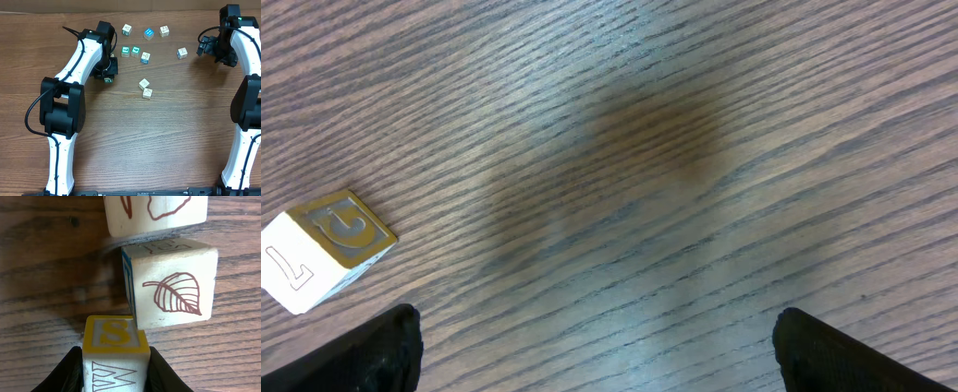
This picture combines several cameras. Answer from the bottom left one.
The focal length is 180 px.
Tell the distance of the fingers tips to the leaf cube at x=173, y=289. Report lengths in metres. approx. 0.053 m
